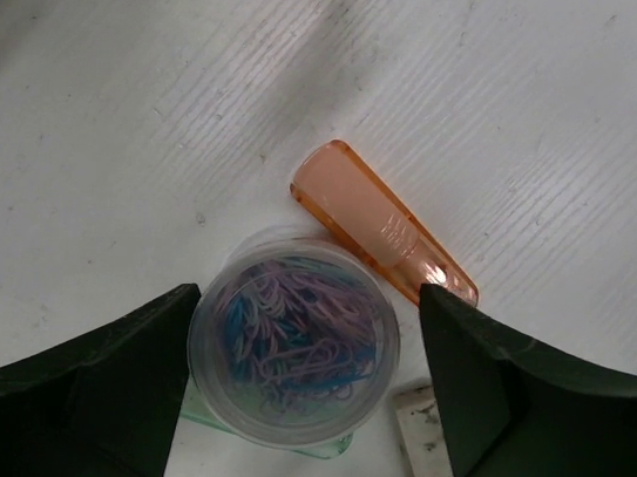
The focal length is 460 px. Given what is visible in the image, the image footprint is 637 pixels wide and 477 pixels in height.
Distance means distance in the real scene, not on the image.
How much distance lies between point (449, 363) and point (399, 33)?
12.3cm

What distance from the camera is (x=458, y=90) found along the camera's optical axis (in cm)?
17.2

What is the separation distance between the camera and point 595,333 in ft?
0.609

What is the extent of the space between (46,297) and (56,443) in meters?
0.124

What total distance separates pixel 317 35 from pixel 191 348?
11.7 centimetres

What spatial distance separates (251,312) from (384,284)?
0.206ft

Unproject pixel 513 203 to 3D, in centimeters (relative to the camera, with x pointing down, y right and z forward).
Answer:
(-1.4, 7.6, 17.8)

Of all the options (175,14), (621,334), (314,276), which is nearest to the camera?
(314,276)

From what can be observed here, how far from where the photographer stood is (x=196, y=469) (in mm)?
184

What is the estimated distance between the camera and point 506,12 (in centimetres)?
16.9

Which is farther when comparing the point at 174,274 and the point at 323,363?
the point at 174,274

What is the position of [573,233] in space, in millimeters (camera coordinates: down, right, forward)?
(-2, 101, 180)

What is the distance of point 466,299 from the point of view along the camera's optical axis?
17.0 cm

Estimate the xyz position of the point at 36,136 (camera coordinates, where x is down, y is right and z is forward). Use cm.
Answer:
(-3.7, -10.2, 16.7)

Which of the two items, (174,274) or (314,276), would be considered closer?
(314,276)

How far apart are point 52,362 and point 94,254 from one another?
9.5cm

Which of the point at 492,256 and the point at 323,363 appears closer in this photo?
the point at 323,363

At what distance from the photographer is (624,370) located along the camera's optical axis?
0.188 metres

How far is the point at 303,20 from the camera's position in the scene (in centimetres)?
16.6

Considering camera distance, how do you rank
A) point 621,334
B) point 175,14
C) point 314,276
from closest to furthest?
point 314,276 → point 175,14 → point 621,334

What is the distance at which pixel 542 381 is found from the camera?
68 mm

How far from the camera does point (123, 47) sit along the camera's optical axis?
0.540 feet

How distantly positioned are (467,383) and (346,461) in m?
0.117
